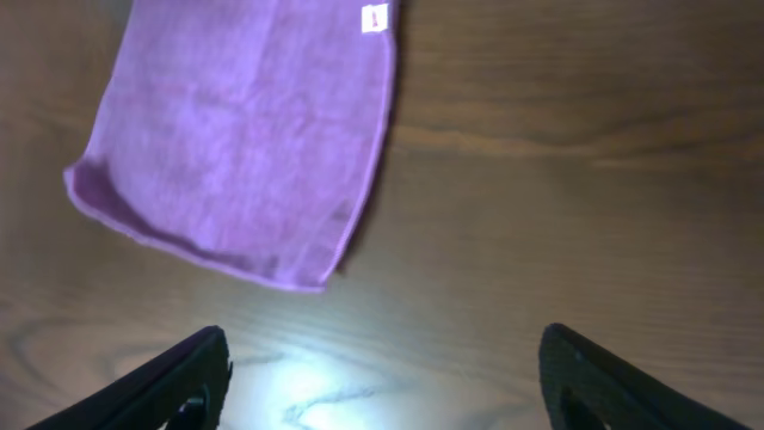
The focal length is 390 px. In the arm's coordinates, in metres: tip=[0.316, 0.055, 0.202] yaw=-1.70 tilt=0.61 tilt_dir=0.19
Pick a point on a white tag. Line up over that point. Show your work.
White tag: pixel (375, 25)
Where the gripper would land: (439, 298)
Error right in the image ≈ -0.050 m
Error up in the image ≈ 0.233 m
Image right, in the arm's axes = (cos(yaw), sin(yaw)) = (cos(-1.70), sin(-1.70)) = (-0.129, -0.992)
Image up, in the arm's axes = (-sin(yaw), cos(yaw)) = (0.992, -0.129)
Move = error right * image right + error up * image up = -0.050 * (-0.129, -0.992) + 0.233 * (0.992, -0.129) = (0.238, 0.020) m
Goal = tip + move = (0.316, 0.055) + (0.238, 0.020) = (0.554, 0.075) m
Length of the move = sqrt(0.238^2 + 0.020^2) = 0.239 m
Lined up before moving (within 0.02 m)? 0.239 >= 0.02, so no
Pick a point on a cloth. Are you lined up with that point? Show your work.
Cloth: pixel (223, 167)
Where the gripper would land: (439, 298)
Error right in the image ≈ -0.193 m
Error up in the image ≈ 0.114 m
Image right, in the arm's axes = (cos(yaw), sin(yaw)) = (cos(-1.70), sin(-1.70)) = (-0.129, -0.992)
Image up, in the arm's axes = (-sin(yaw), cos(yaw)) = (0.992, -0.129)
Move = error right * image right + error up * image up = -0.193 * (-0.129, -0.992) + 0.114 * (0.992, -0.129) = (0.138, 0.177) m
Goal = tip + move = (0.316, 0.055) + (0.138, 0.177) = (0.454, 0.232) m
Length of the move = sqrt(0.138^2 + 0.177^2) = 0.224 m
Lined up (within 0.02 m)? 0.224 >= 0.02, so no
